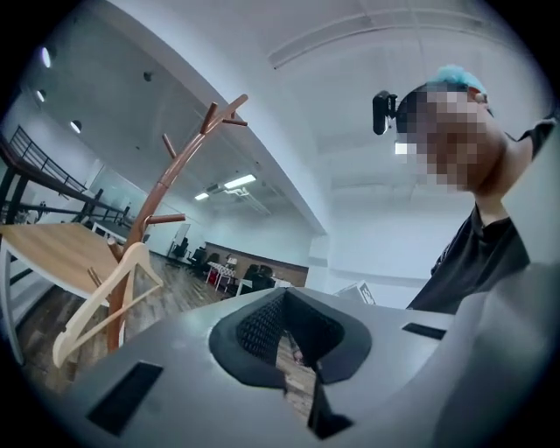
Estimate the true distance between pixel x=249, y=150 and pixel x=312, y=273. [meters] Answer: Around 2.433 m.
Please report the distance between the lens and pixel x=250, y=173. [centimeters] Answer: That's 273.2 cm.
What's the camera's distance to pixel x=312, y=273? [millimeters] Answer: I'd estimate 2590 mm.
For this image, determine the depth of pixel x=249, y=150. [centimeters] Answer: Approximately 123.3 cm.
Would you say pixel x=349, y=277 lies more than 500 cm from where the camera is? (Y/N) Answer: N
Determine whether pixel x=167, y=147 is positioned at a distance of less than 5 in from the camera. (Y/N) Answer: N
